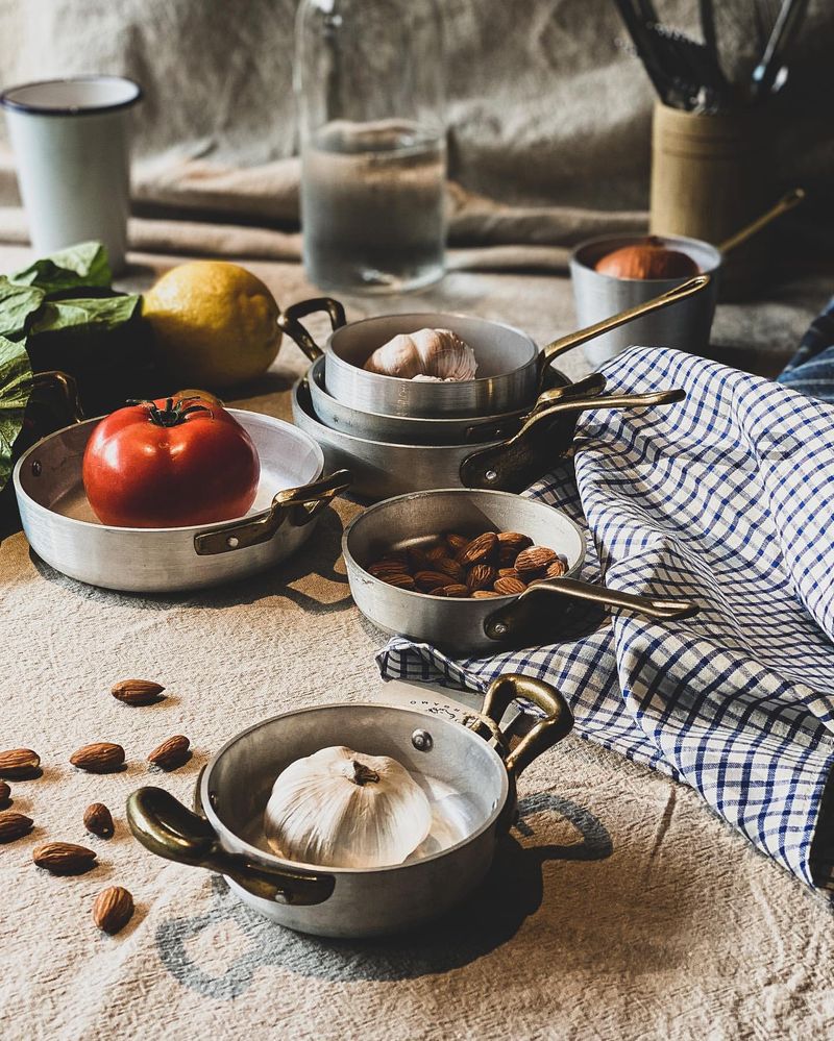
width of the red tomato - 79 mm
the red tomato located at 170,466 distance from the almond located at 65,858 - 214 mm
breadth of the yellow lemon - 72 mm
